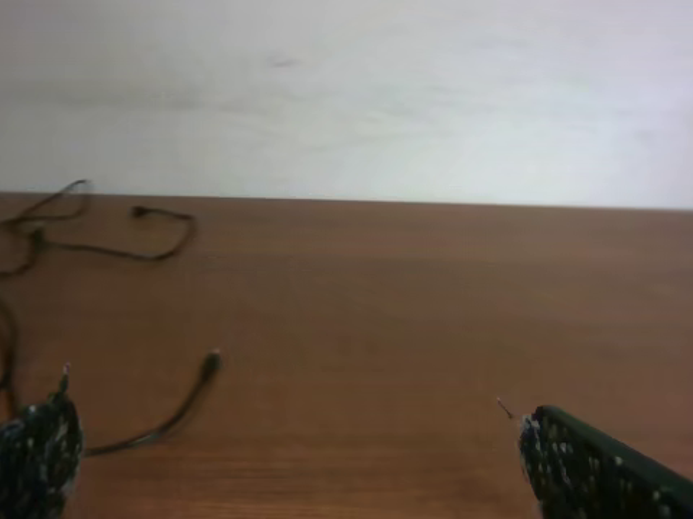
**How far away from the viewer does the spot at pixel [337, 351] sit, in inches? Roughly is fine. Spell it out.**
Fifteen inches

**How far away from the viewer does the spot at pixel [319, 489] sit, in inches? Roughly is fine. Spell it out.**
Ten inches

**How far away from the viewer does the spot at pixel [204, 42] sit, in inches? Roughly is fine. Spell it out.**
Twenty-one inches

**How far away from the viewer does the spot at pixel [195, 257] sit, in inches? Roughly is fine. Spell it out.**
Nineteen inches

